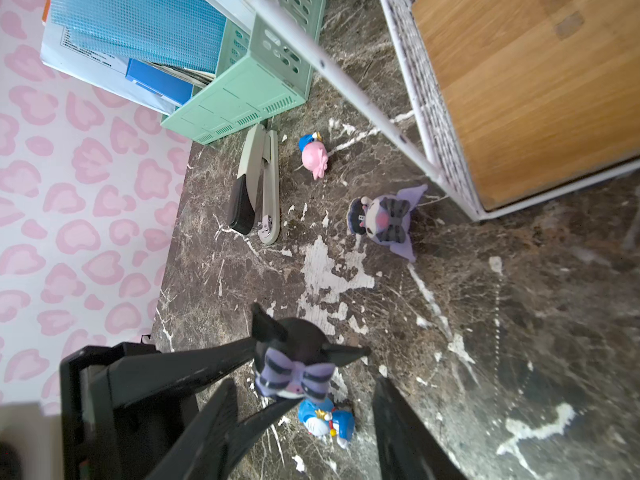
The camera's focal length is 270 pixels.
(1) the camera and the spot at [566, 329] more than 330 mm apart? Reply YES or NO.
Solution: NO
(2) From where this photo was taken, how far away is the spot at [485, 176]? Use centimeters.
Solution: Estimated at 18.3 cm.
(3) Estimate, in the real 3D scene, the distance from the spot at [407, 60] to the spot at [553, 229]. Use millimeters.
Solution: I'd say 125 mm.
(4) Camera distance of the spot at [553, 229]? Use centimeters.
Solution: Around 16.7 cm.
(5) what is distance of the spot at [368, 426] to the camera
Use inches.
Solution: Close to 8.7 in.
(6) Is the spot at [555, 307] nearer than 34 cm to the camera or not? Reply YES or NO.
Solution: YES
